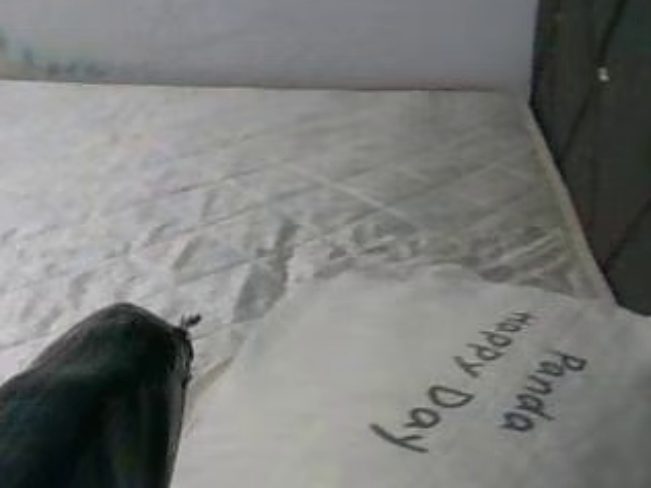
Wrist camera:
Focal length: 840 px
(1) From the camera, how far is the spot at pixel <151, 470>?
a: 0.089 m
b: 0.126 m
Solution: a
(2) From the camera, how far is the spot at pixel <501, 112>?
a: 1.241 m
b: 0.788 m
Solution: a
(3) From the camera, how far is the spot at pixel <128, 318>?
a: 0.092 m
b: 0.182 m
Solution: a
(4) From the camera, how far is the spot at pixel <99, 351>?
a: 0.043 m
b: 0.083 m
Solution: b
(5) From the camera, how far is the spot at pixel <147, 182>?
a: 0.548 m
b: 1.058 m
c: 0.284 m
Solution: b
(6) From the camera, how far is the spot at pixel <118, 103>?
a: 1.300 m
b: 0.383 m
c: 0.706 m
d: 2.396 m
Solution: a
